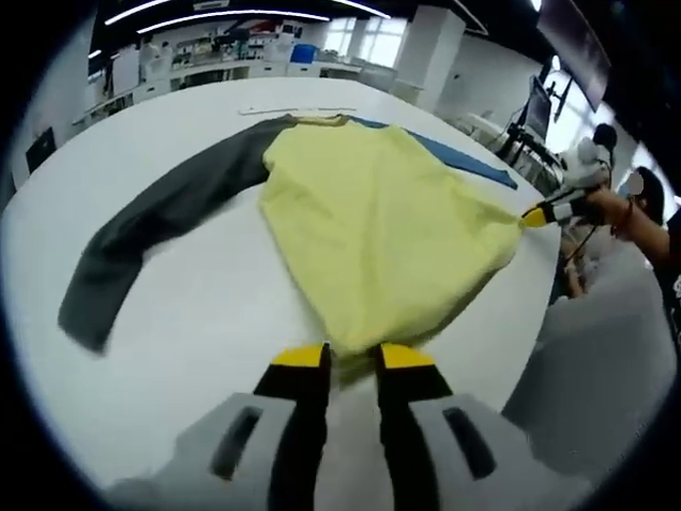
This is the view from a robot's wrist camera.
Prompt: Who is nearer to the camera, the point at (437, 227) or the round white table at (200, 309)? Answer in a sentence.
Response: Out of the point at (437, 227) and the round white table at (200, 309), closest to the camera is the round white table at (200, 309).

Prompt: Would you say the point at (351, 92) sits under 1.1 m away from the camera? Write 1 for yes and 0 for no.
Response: 1

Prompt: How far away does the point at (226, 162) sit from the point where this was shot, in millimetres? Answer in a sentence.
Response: The point at (226, 162) appears at a camera distance of 233 mm.

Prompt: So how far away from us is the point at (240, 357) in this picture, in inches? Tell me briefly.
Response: The depth of the point at (240, 357) is 4.7 in.

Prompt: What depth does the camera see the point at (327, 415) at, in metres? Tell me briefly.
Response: The point at (327, 415) is at a depth of 0.108 m.

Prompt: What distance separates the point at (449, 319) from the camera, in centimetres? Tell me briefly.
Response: The point at (449, 319) sits 16.2 cm from the camera.

